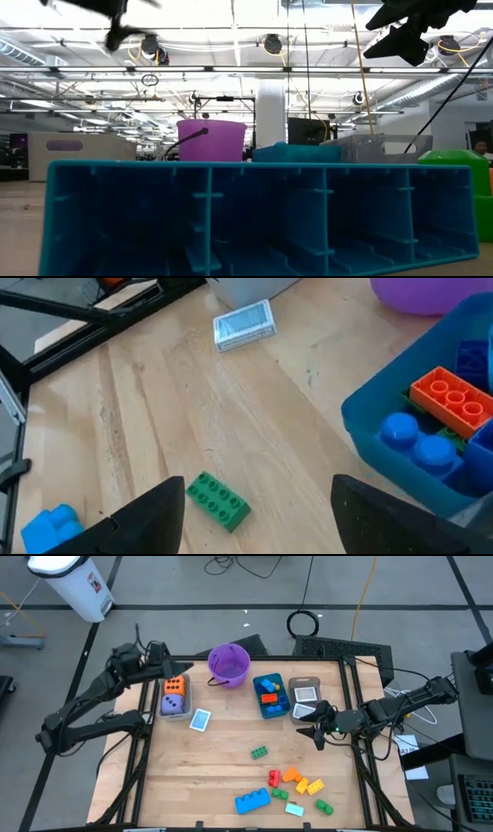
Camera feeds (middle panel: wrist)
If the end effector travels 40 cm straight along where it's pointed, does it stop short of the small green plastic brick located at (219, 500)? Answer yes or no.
No
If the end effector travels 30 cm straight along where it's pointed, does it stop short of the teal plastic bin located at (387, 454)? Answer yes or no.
No
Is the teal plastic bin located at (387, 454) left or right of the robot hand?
right
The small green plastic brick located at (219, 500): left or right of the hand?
It's left for the small green plastic brick located at (219, 500).
